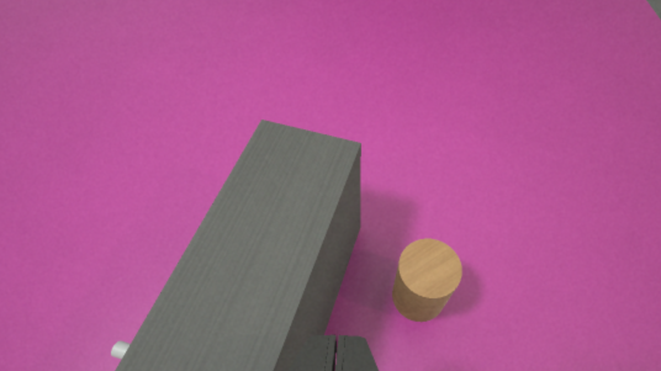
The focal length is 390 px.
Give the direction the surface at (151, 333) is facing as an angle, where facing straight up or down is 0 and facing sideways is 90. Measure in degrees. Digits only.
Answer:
0
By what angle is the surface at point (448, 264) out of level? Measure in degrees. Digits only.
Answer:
0
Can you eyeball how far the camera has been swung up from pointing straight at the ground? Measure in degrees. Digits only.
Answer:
34
